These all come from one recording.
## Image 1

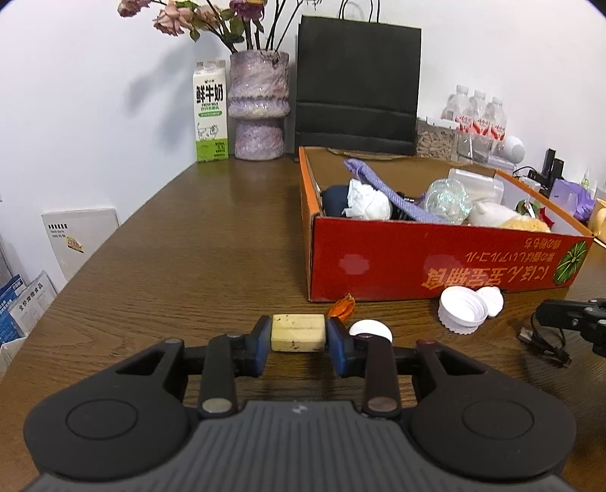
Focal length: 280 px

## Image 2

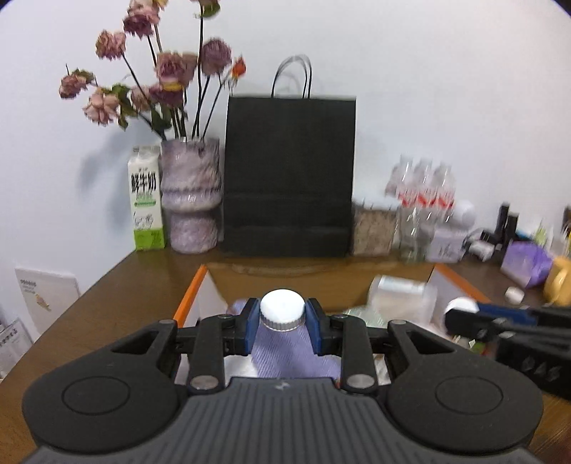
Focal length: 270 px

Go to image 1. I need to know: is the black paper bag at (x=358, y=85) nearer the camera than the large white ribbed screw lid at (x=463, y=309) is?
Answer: no
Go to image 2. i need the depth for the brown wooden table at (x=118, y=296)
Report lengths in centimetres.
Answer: The brown wooden table at (x=118, y=296) has a depth from the camera of 36.7 cm.
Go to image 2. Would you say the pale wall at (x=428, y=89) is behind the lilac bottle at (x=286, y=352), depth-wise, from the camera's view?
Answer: yes
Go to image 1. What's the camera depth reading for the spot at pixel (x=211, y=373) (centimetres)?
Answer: The depth of the spot at pixel (x=211, y=373) is 7.4 cm.
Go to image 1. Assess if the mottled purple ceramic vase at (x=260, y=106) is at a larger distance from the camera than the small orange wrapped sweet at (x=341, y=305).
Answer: yes
